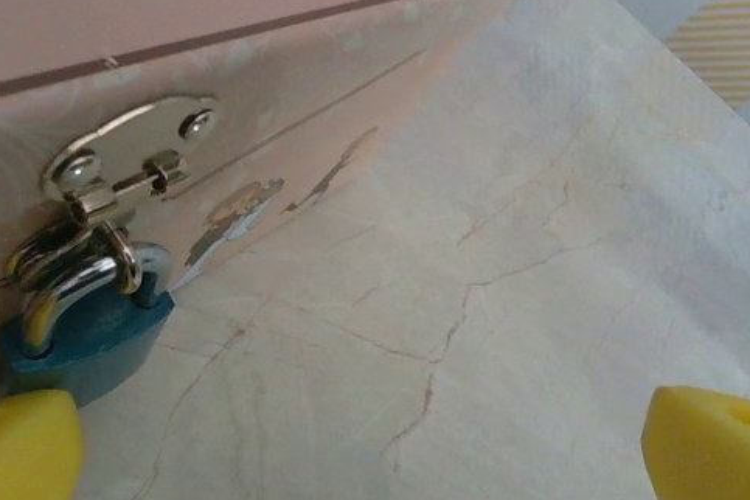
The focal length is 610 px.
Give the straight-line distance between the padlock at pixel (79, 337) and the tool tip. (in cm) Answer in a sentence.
The padlock at pixel (79, 337) is located 4.4 centimeters from the end effector's fingertips.
